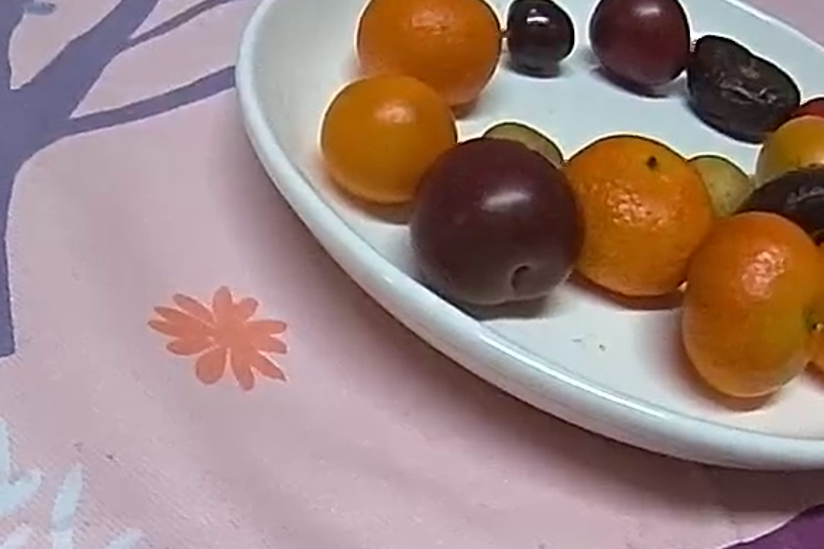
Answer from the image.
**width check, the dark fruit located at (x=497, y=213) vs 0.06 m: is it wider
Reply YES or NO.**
NO.

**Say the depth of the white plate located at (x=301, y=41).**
That's 0.261 m.

